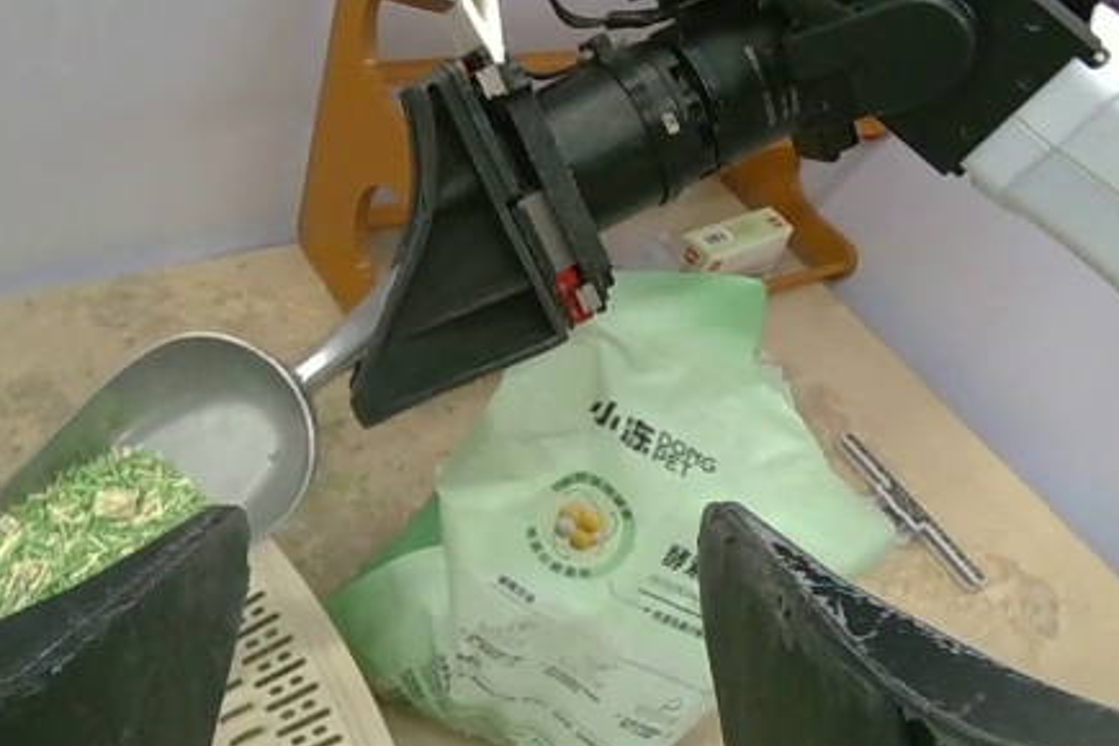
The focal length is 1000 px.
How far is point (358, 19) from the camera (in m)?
0.647
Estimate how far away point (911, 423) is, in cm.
84.8
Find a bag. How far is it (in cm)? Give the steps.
Location: (528, 616)
Endpoints: (422, 710), (783, 384)
Span in pixels = √((783 − 422)² + (710 − 384)²) = 486 px
Physical span ≈ 24.3 cm
Depth = focal length × physical span ÷ span in pixels = 1000 × 24.3 ÷ 486 = 50.0 cm
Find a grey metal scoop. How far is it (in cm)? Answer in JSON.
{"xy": [201, 400], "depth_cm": 36.6}
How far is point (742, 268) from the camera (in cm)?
89.3
